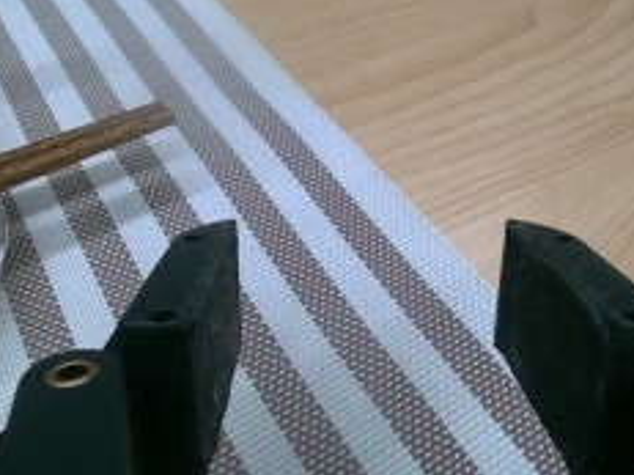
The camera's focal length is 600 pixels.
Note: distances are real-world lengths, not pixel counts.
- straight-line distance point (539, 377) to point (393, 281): 8 centimeters
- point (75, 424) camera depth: 6 centimeters
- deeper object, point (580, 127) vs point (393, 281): point (580, 127)
